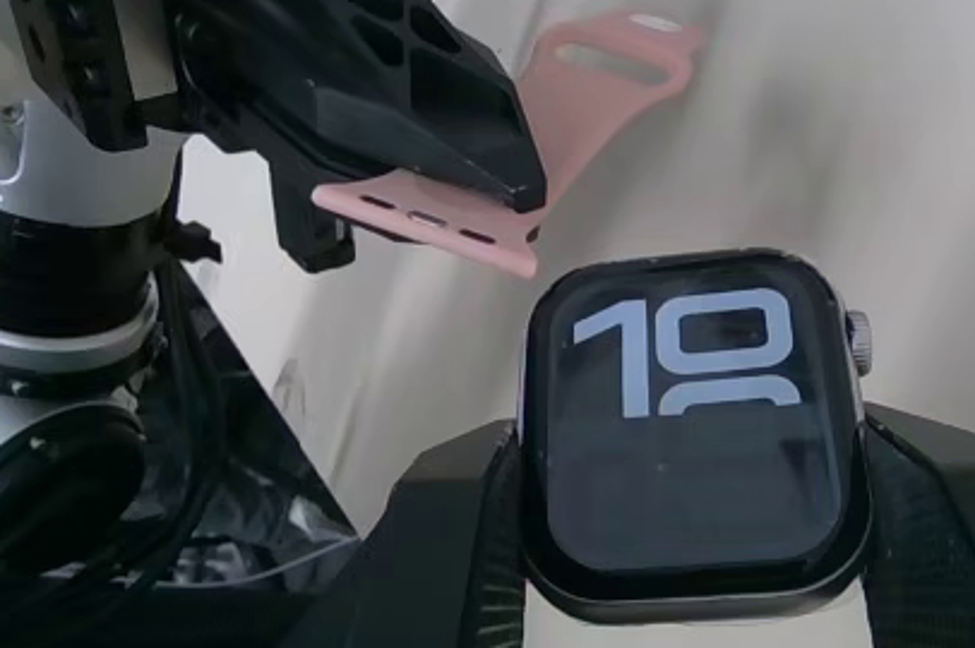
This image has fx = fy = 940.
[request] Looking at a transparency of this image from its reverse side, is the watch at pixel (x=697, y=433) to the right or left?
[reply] left
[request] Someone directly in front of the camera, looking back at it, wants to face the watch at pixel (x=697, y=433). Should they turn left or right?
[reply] left
